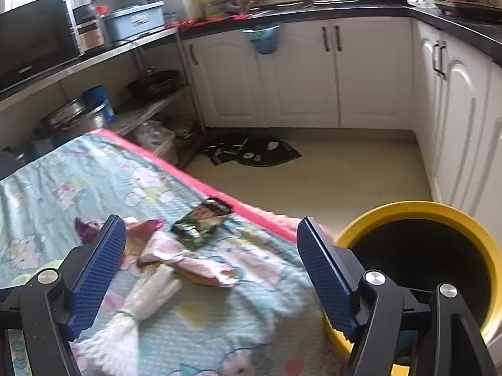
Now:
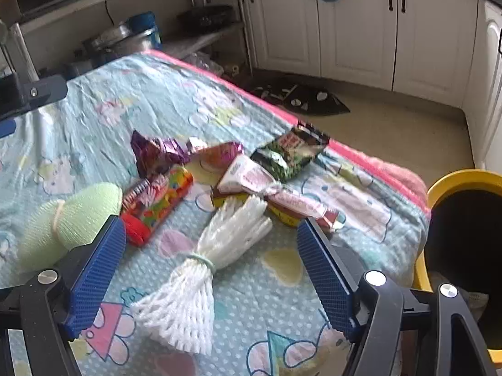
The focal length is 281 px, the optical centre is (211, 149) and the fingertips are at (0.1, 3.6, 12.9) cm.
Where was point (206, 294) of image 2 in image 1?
[132, 337]
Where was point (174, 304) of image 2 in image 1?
[105, 343]
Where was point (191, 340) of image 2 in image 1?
[119, 369]
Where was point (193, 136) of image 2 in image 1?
[128, 216]
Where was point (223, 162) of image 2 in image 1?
[146, 236]
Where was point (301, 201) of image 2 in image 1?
[200, 264]
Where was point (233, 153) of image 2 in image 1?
[152, 230]
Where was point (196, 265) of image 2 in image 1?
[123, 317]
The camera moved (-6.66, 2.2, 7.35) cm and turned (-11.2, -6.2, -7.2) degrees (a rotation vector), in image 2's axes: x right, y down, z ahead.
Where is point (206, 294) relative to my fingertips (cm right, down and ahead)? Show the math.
In image 1: (132, 337)
Lens distortion: too large to triangulate
Estimated depth ≈ 18.3 cm
Right of the camera ≈ -0.3 cm
Down from the camera ≈ 10.4 cm
Offset = (right, down, depth) − fingertips = (-0.3, 10.4, 18.3) − (0.1, 3.6, 12.9) = (-0.4, 6.8, 5.4) cm
Would the fingertips close on that exact spot? no
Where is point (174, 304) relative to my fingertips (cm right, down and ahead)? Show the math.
In image 1: (105, 343)
Lens distortion: too large to triangulate
Estimated depth ≈ 16.3 cm
Right of the camera ≈ -2.4 cm
Down from the camera ≈ 10.2 cm
Offset = (right, down, depth) − fingertips = (-2.4, 10.2, 16.3) − (0.1, 3.6, 12.9) = (-2.5, 6.6, 3.4) cm
Would the fingertips close on that exact spot? no
